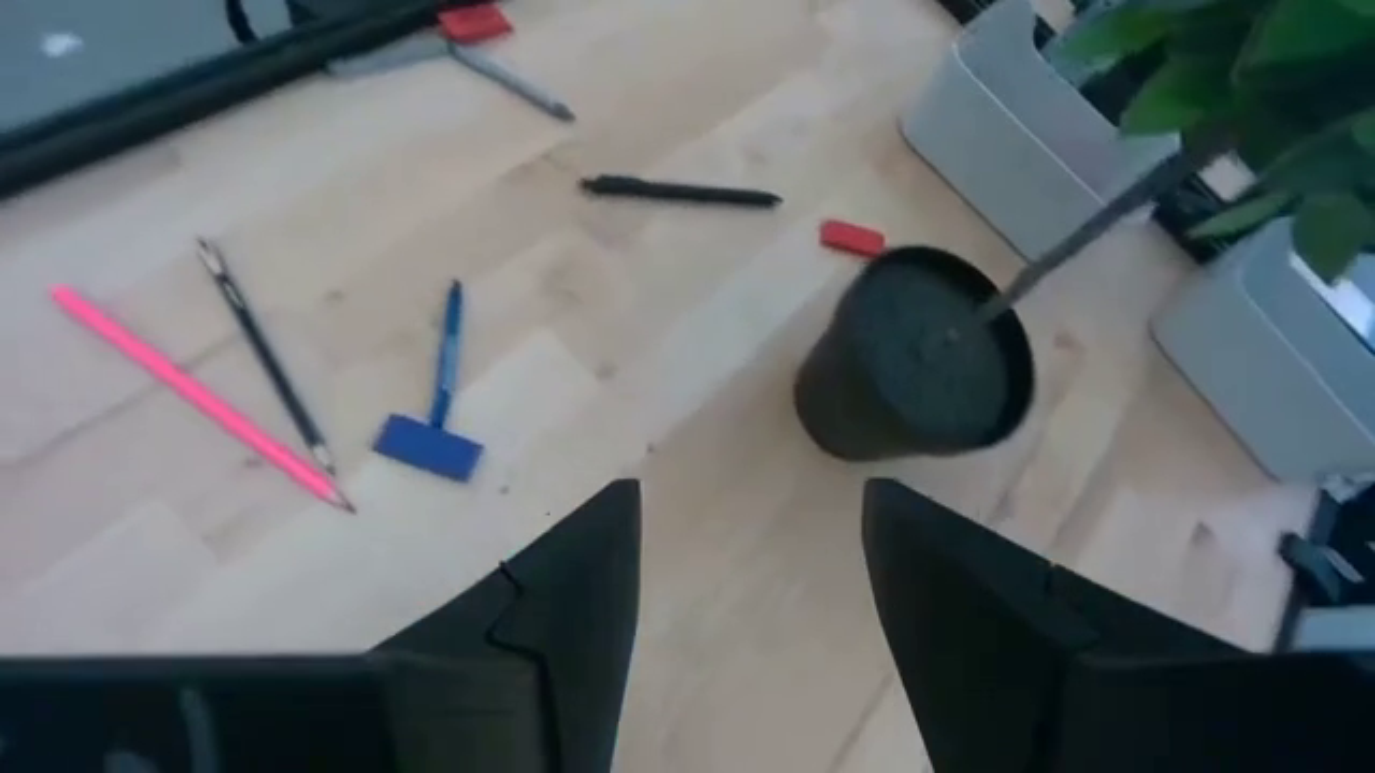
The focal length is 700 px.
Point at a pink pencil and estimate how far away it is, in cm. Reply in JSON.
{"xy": [78, 308], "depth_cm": 32.4}
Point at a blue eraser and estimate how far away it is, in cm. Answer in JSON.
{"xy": [417, 443], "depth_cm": 35.3}
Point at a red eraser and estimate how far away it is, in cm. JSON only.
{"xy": [847, 237], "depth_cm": 50.9}
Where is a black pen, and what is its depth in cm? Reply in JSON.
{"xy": [207, 250], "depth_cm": 35.5}
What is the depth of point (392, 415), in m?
0.36
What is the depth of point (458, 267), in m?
0.40
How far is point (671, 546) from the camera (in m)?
0.39
